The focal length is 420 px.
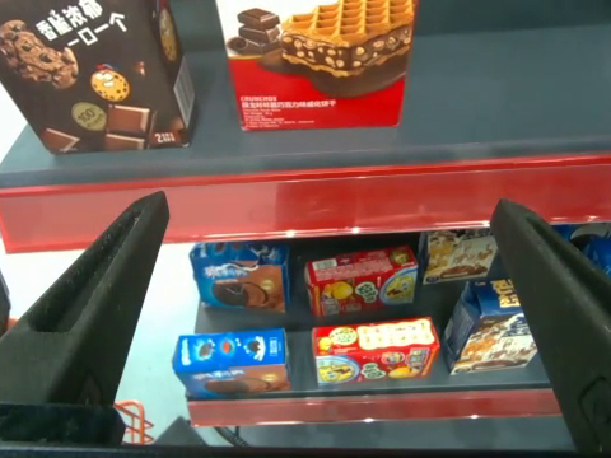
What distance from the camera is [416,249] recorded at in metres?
0.52

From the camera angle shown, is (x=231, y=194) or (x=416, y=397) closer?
(x=231, y=194)

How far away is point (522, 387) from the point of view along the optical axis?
17.88 inches

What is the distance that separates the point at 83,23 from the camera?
0.17 meters

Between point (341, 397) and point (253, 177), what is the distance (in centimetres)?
33.7

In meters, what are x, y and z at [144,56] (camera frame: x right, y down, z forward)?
(-0.074, -0.079, 0.189)

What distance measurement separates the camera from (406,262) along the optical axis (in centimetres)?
48.4

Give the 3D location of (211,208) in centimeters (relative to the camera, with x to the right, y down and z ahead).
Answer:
(-5.0, -1.1, 22.0)

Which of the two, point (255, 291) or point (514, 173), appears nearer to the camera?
point (514, 173)

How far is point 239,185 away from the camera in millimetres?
215

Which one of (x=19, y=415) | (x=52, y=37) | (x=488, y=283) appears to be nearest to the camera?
(x=19, y=415)

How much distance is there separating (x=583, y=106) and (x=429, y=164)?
3.88 inches

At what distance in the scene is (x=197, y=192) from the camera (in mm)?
218

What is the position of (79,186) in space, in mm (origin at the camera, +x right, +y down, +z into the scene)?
(-119, -22, 214)

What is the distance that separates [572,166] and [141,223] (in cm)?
20.6

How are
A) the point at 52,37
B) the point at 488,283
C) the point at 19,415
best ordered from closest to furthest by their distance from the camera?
the point at 19,415, the point at 52,37, the point at 488,283

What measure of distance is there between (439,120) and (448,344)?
0.32m

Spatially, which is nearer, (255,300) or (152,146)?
(152,146)

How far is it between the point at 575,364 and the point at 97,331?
10.0 cm

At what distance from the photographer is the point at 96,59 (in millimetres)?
188

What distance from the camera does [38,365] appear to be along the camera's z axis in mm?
70

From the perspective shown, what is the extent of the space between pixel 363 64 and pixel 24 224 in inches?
7.70

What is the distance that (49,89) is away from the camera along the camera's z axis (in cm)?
19.8
